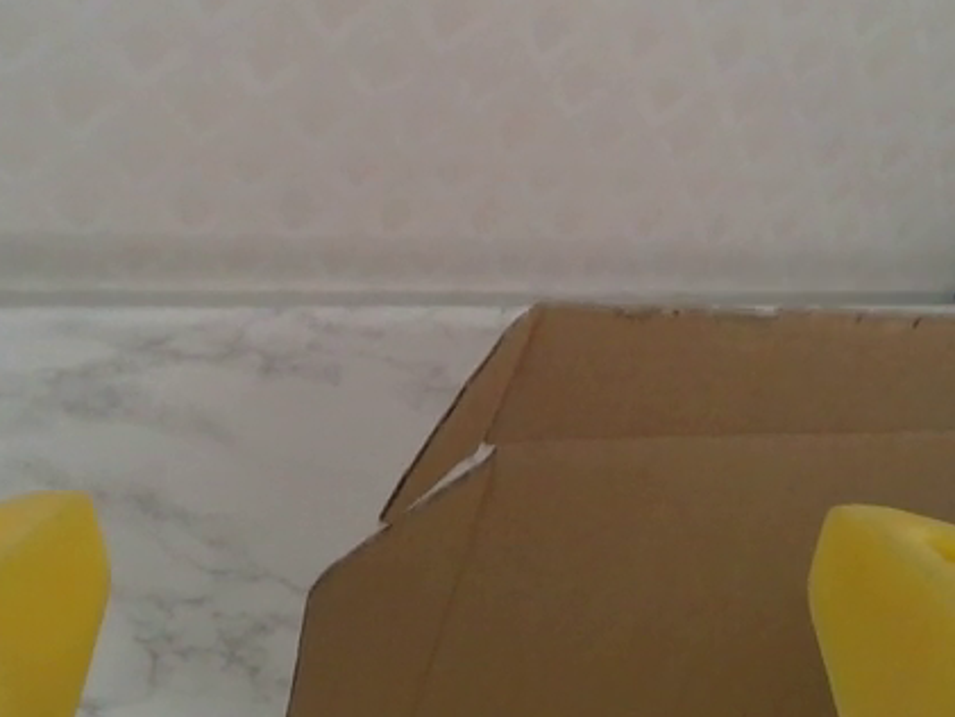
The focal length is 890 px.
side shift to align with the cardboard seen at 563,634 - right by 0.03 m
distance from fingertips to the marble seen at 237,441 - 0.39 m
forward distance from the fingertips along the gripper's axis to the cardboard seen at 563,634 - 0.11 m
